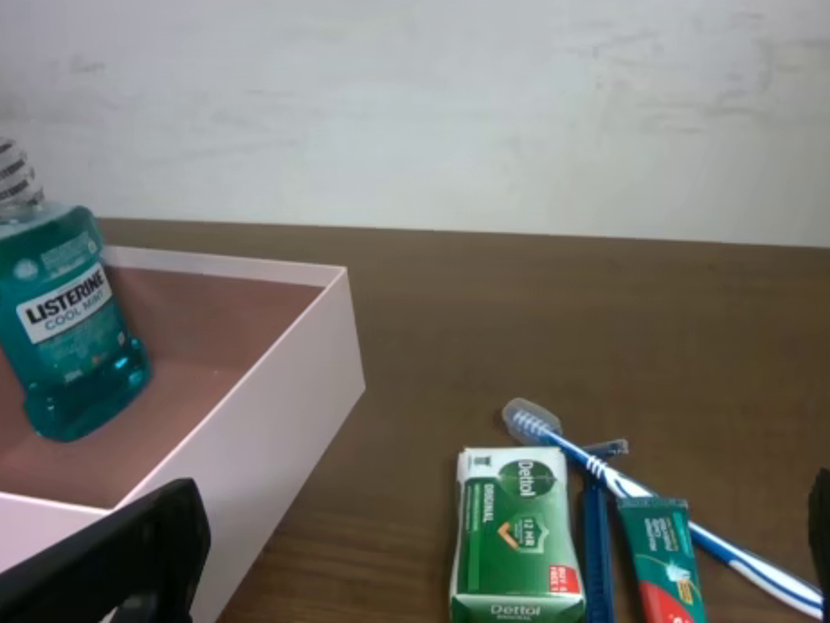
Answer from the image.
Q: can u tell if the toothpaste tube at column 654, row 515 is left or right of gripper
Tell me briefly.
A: right
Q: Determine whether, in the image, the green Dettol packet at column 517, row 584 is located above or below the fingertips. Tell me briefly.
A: The green Dettol packet at column 517, row 584 appears below the fingertips in the image.
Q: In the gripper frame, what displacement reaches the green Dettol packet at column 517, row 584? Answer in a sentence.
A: Move the gripper 1.2 cm to the right, 13.4 cm down and 9.5 cm forward.
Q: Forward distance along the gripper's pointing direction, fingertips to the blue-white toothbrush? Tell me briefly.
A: Roughly 20.2 cm.
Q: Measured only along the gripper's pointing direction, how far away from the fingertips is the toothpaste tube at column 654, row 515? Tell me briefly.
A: Estimated 14.0 cm.
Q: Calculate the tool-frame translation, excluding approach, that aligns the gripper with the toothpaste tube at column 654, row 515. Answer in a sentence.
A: The in-plane displacement from the gripper axis to the toothpaste tube at column 654, row 515 amounts to 8.0 cm to the right and 14.1 cm down.
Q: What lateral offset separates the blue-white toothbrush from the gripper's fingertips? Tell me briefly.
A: From here, 2.6 cm to the right.
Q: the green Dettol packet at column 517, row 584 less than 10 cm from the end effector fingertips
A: no
